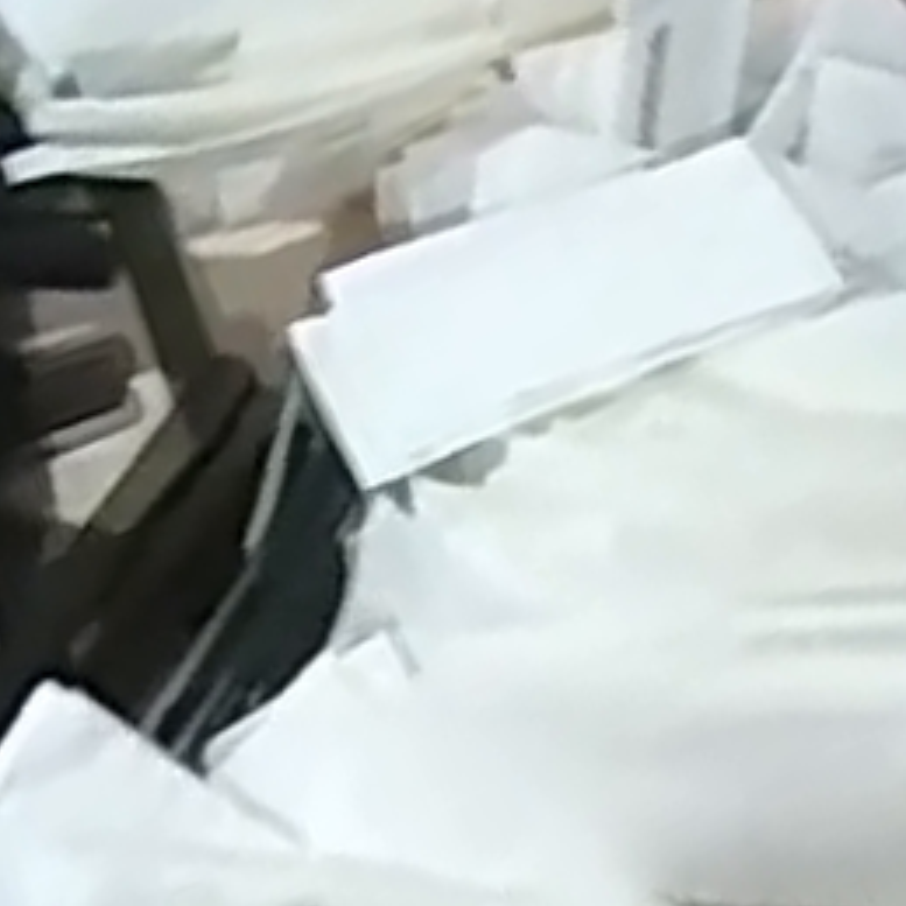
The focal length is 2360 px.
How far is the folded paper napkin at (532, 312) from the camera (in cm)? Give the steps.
Endpoints: (310, 393), (789, 196)
Actual size ≈ 9.7 cm
Size in pixels = √((789 − 310)² + (393 − 196)²) = 518 px
Depth = focal length × actual size ÷ size in pixels = 2360 × 9.7 ÷ 518 = 44.2 cm
